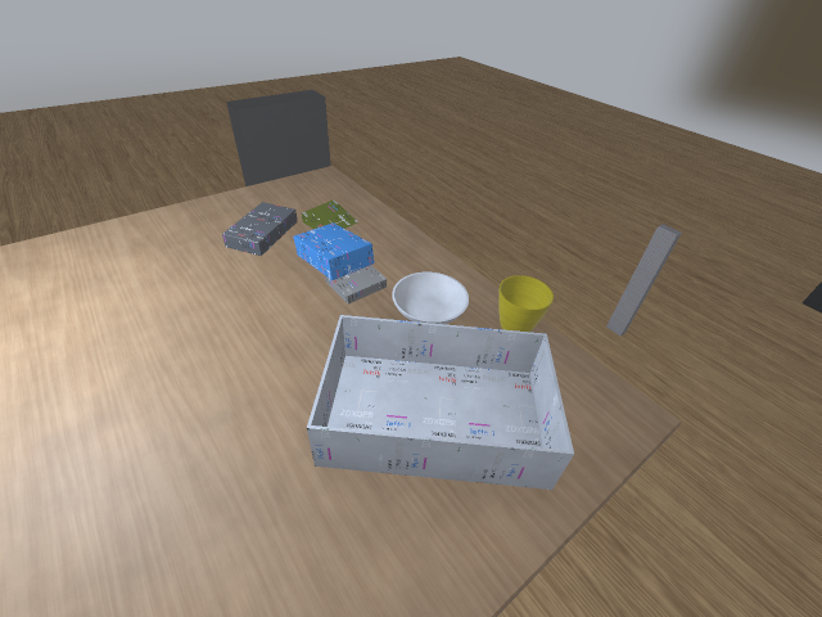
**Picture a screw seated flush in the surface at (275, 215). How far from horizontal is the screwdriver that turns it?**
89°

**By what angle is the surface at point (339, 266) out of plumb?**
11°

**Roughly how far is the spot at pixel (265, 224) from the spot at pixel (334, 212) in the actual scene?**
0.13 m

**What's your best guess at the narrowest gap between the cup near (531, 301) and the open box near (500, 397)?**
0.05 m

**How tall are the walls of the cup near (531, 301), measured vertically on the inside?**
0.06 m

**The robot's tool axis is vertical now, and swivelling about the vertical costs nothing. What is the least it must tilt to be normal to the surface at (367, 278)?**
1°

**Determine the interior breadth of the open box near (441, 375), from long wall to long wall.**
0.14 m

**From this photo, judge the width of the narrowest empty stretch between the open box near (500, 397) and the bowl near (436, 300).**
0.04 m

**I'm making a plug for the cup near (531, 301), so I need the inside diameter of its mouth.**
0.07 m

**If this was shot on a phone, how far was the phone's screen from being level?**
48°

